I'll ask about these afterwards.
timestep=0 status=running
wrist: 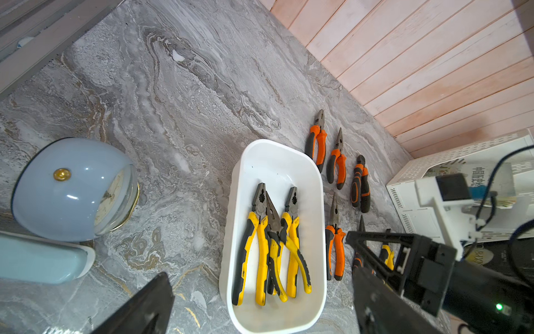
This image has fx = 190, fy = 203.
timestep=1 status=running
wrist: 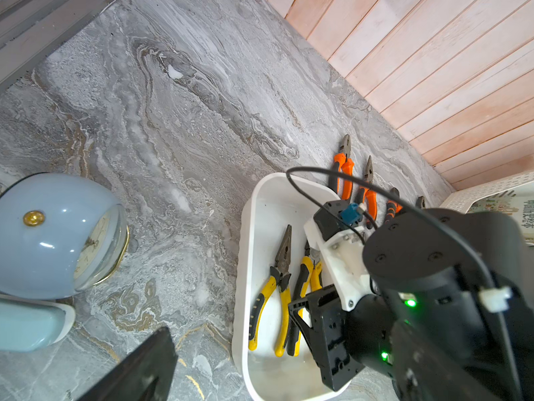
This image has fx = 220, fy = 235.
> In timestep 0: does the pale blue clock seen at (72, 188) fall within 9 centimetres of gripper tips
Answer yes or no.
No
